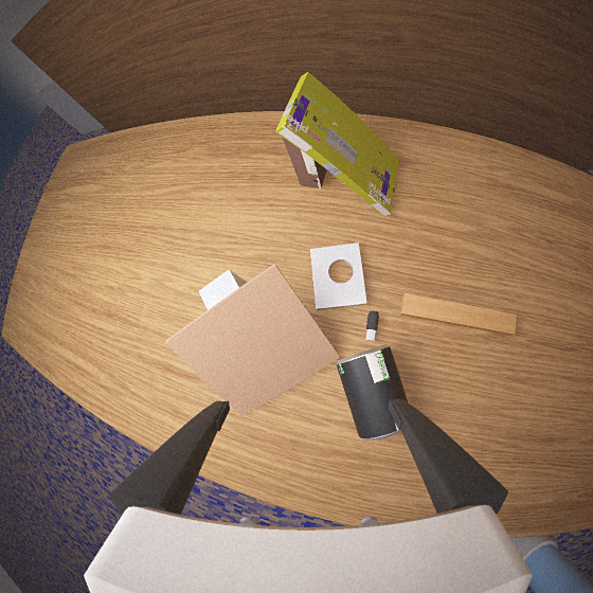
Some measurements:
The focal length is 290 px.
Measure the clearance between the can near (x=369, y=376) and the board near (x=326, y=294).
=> 0.064 m
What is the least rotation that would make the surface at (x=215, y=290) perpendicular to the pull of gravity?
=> 0 deg
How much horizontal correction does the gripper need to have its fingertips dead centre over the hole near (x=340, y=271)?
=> 0.153 m
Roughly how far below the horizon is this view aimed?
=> 73 deg
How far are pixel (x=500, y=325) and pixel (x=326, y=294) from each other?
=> 0.264 m
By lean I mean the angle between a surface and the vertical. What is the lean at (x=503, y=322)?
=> 90 deg
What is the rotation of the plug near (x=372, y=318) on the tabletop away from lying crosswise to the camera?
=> 79 deg
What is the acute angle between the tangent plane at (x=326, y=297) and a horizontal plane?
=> 0 deg
